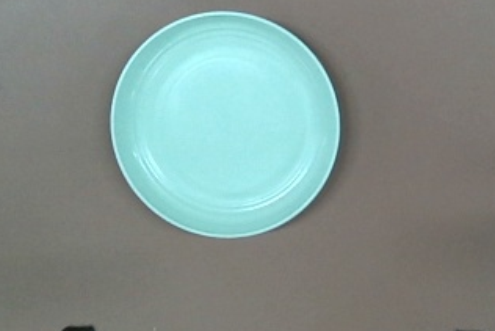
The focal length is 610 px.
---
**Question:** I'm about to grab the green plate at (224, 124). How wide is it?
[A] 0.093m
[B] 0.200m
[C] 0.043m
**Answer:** B

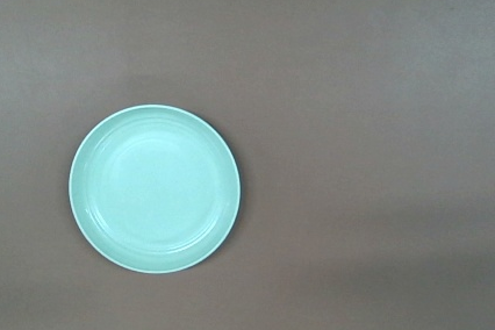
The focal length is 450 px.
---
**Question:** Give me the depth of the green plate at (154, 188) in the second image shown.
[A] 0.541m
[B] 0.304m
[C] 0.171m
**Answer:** A

